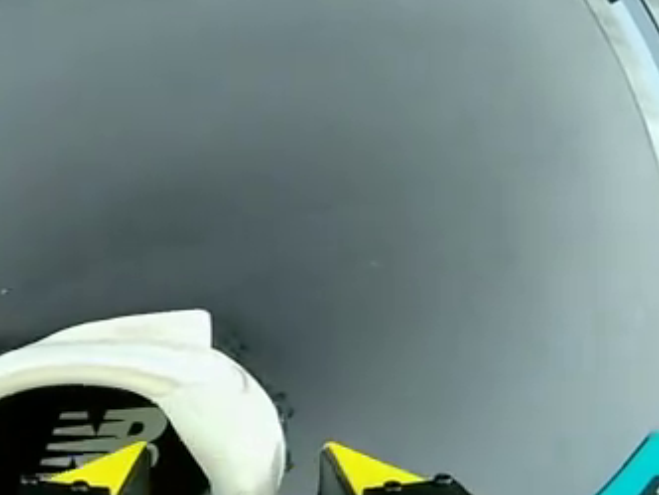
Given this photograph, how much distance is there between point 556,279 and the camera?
0.931 ft

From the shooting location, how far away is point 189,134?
0.201m

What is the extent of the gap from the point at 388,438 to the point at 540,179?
216mm

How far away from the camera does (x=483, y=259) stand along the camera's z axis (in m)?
0.257

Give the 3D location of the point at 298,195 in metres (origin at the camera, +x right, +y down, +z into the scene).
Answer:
(-0.016, -0.027, 0.217)

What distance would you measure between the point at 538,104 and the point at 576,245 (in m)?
0.116

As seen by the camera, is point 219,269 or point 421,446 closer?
point 219,269

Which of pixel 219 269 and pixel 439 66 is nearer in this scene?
pixel 219 269

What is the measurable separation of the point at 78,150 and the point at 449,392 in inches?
9.70

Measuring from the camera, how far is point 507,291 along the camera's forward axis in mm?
262

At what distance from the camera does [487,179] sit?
0.880 feet

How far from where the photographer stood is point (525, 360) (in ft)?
0.859

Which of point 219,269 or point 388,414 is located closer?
point 219,269

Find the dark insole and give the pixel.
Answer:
(56, 434)

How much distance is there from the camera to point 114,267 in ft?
0.585

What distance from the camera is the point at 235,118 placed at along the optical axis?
211 mm

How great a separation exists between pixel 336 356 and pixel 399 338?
0.128 ft

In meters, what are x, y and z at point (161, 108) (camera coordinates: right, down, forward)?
(-0.084, -0.074, 0.198)
